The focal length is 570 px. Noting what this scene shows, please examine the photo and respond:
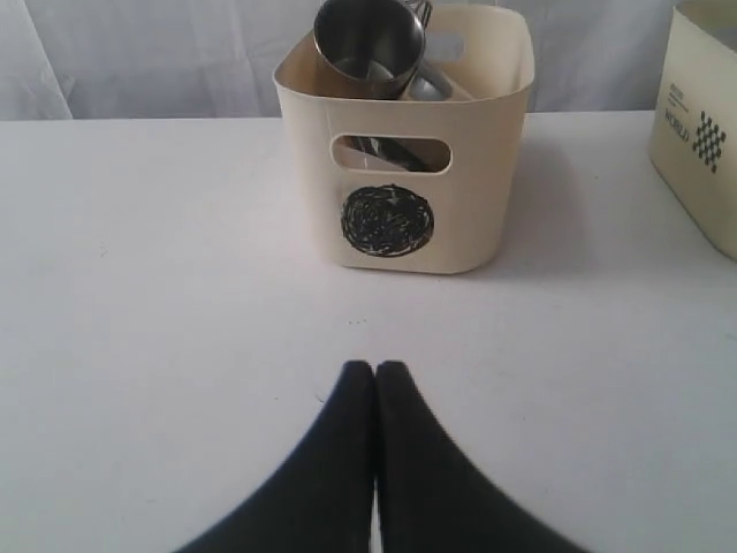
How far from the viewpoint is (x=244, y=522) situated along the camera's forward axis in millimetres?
65

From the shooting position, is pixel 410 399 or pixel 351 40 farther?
pixel 351 40

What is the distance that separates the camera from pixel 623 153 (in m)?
0.594

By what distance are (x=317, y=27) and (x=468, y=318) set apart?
0.245 metres

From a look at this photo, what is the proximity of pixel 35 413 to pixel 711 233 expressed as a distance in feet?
1.611

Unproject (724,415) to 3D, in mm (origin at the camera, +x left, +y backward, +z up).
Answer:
(-199, -318, -91)

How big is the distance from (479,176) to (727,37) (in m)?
0.309

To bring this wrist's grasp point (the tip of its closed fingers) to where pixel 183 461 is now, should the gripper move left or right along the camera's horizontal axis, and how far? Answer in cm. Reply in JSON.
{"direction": "left", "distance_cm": 10.0}

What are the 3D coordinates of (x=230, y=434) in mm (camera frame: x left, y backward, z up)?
(76, -320, -103)

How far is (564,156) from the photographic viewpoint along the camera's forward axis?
1.963ft

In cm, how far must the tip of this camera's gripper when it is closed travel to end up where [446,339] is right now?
26.4

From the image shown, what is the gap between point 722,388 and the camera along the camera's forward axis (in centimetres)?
33.4

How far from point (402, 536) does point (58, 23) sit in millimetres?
847

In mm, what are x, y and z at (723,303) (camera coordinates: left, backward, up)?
(-248, -397, -36)

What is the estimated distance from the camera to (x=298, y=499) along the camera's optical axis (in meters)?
0.070

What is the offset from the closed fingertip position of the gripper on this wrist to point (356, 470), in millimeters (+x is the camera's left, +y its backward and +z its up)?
(3, 43, 2)

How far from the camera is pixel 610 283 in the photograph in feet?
1.374

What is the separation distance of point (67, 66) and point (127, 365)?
0.568 metres

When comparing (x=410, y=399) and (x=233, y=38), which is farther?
(x=233, y=38)

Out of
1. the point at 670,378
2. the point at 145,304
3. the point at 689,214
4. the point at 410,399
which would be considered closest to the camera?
the point at 410,399

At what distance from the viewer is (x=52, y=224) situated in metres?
0.526

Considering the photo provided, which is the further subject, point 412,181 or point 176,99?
point 176,99

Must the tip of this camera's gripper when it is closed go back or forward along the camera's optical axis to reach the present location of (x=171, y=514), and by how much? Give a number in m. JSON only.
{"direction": "forward", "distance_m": 0.162}

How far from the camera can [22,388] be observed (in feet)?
1.169

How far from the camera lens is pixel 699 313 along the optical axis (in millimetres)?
389

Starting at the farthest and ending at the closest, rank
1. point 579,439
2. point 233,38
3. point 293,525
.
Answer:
point 233,38, point 579,439, point 293,525

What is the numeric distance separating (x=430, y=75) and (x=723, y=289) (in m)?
0.272
